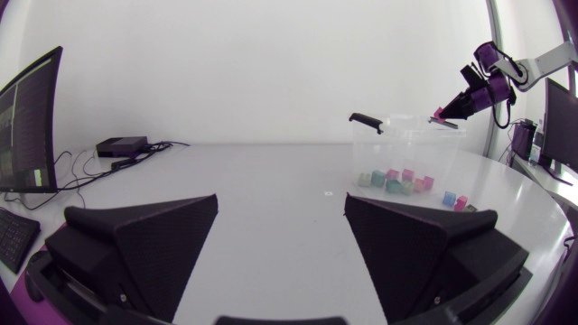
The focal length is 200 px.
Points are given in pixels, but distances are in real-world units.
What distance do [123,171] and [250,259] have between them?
56.0 cm

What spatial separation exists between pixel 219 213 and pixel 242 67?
1.793 feet

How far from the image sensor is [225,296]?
20.5 centimetres

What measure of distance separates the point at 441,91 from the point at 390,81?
0.338 metres

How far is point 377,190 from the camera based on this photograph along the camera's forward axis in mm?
448

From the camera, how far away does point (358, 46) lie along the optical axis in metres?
0.700

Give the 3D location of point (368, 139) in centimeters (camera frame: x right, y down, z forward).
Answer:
(19.0, -1.7, 41.2)

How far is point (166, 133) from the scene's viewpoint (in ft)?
2.561

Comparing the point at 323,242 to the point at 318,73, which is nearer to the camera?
the point at 323,242

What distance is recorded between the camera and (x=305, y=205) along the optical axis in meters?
0.416

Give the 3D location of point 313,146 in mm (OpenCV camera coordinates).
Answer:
(129, -2, 787)

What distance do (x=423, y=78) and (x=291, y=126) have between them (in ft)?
2.187

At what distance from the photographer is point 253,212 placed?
0.390m

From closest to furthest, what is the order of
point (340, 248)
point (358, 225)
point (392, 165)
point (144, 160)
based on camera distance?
1. point (358, 225)
2. point (340, 248)
3. point (392, 165)
4. point (144, 160)

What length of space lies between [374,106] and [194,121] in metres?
0.744

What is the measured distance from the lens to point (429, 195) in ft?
1.352

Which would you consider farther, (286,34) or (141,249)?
(286,34)

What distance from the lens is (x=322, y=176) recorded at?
54.2 cm

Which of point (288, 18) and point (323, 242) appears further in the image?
point (288, 18)

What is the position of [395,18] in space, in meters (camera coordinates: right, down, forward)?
(0.495, -0.557, 0.654)

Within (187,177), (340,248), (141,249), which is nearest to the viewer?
(141,249)

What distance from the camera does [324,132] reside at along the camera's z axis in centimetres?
81.3

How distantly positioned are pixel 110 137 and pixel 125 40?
480 mm
